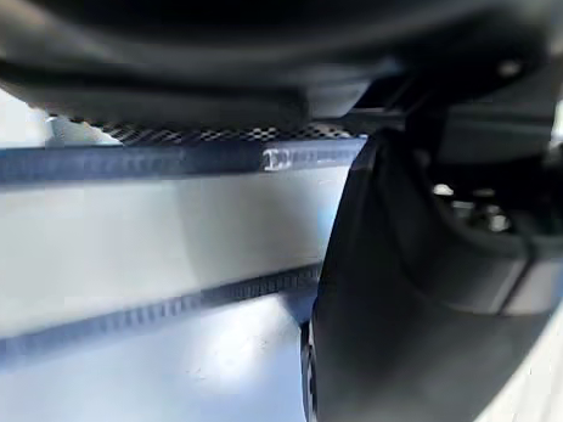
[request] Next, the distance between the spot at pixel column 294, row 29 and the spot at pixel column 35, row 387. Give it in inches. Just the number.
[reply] 4.8
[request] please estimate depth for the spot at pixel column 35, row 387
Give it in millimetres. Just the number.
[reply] 103
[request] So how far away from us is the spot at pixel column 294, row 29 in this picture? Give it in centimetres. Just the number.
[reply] 4.8
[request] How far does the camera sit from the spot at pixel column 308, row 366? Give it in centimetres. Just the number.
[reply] 9.6
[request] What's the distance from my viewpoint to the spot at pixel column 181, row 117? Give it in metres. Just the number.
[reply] 0.063
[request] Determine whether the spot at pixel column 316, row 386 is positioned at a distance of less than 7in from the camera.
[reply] Yes.
